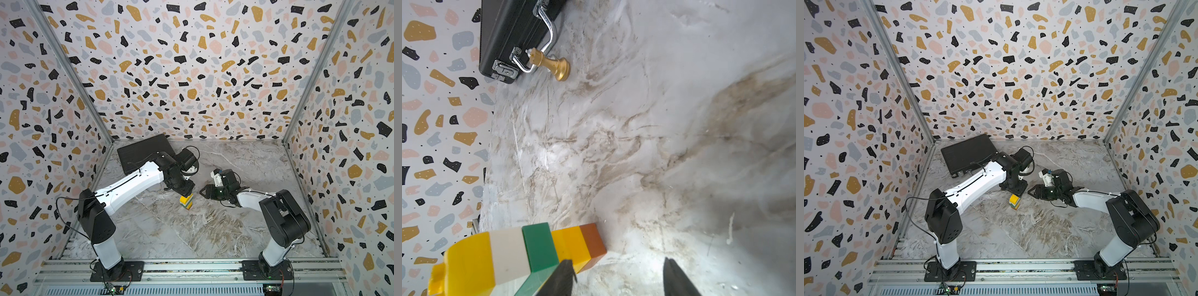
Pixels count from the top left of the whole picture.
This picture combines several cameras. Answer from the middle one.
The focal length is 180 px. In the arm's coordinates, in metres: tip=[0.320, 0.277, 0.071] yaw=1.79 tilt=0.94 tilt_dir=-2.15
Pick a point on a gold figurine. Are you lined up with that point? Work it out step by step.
Gold figurine: pixel (550, 64)
Spot straight below the gripper: (672, 247)
Offset right in the image ~ -0.144 m
Offset up in the image ~ 0.189 m
Image right, in the arm's axes = (cos(yaw), sin(yaw)) = (cos(1.79), sin(1.79)) = (-0.217, 0.976)
Image up, in the arm's axes = (-sin(yaw), cos(yaw)) = (-0.976, -0.217)
Move = offset right * image right + offset up * image up = -0.144 * (-0.217, 0.976) + 0.189 * (-0.976, -0.217) = (-0.153, -0.182) m
Goal = tip + move = (0.320, 0.277) + (-0.153, -0.182) = (0.167, 0.095) m
Length of the move = sqrt((-0.153)**2 + (-0.182)**2) = 0.238 m
Lined up (within 0.02 m)? 0.238 >= 0.02, so no
